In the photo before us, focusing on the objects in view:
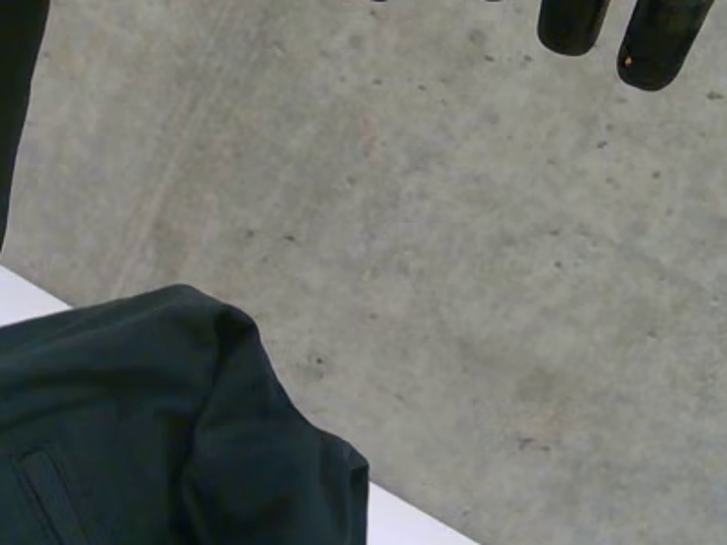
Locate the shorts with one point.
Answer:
[49, 524]

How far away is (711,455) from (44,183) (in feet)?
2.194

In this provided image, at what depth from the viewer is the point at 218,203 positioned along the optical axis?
670 mm

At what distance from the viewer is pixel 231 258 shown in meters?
0.675

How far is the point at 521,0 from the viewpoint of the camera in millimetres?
595

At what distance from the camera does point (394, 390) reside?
2.191ft

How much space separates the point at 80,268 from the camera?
0.704 metres

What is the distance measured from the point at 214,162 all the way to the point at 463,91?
237 millimetres

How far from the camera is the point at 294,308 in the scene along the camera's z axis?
0.672 m

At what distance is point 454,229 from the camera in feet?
2.085

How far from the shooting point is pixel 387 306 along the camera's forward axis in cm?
65.6

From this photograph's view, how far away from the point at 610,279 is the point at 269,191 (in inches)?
12.32

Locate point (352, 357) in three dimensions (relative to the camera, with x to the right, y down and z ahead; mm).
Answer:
(-10, 79, 670)

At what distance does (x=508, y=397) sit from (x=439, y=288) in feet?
0.381

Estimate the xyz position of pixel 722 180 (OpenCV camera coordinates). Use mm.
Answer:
(297, -77, 591)
